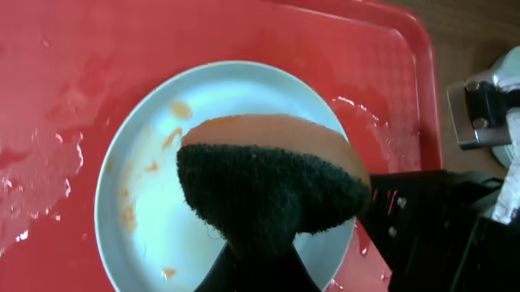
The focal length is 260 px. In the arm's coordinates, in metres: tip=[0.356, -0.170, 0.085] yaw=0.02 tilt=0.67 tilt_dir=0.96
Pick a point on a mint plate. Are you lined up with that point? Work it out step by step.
Mint plate: at (155, 212)
Where the gripper would land if it went straight down: (200, 204)
Error right in the image ≈ -0.028 m
Error up in the image ≈ -0.003 m
Image right, in the arm's axes = (cos(yaw), sin(yaw)) = (cos(0.02), sin(0.02)) = (1.000, 0.020)
Image up, in the arm's axes = (-sin(yaw), cos(yaw)) = (-0.020, 1.000)
Move = error right · image right + error up · image up = -0.028 · (1.000, 0.020) + (-0.003) · (-0.020, 1.000) = (-0.028, -0.004) m
Goal = tip + move = (0.356, -0.170) + (-0.028, -0.004) = (0.328, -0.174) m
Length of the move = √((-0.028)² + (-0.004)²) = 0.028 m
Lined up (within 0.02 m)? 0.028 ≥ 0.02, so no
